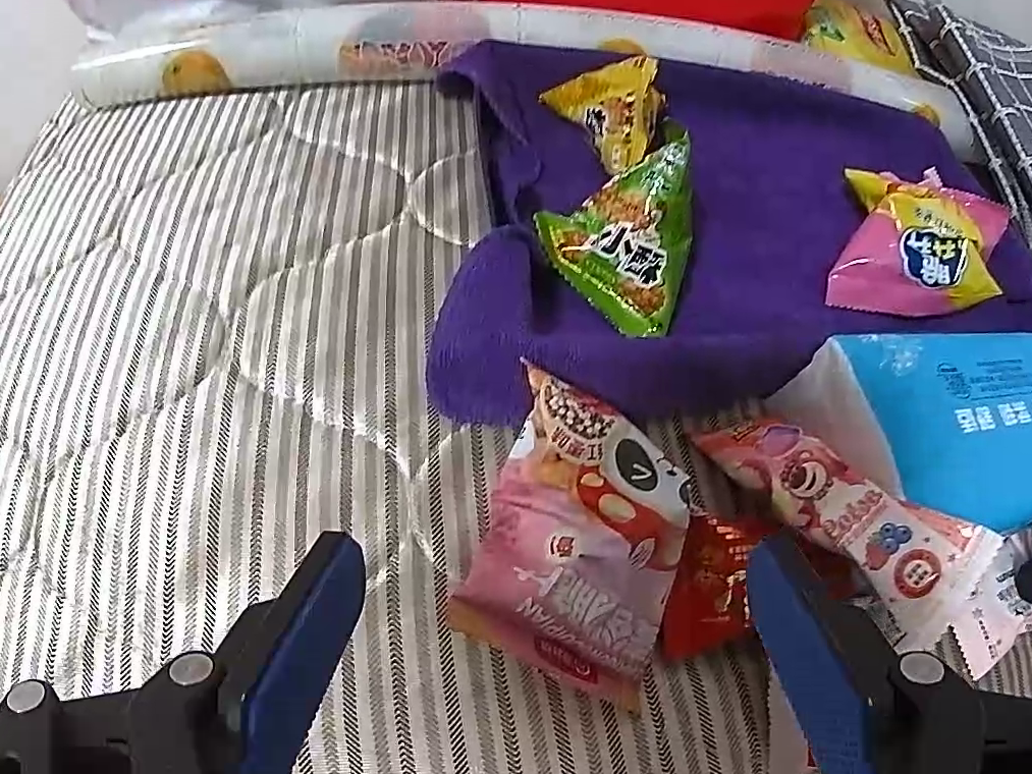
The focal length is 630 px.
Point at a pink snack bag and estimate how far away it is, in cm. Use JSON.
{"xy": [568, 578], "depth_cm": 15.5}
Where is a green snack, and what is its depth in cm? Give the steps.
Location: (626, 247)
Edges: (609, 182), (676, 300)
Size in pixels = sqrt((676 - 609)**2 + (300 - 182)**2) = 136 px
Real size ~ 5.6 cm
Depth = focal length * real size / size in pixels = 630 * 5.6 / 136 = 25.9 cm
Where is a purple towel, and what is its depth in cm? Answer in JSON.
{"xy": [772, 147], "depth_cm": 35.4}
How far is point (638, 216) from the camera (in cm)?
23.6
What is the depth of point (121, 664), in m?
0.15
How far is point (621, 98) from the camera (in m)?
0.27
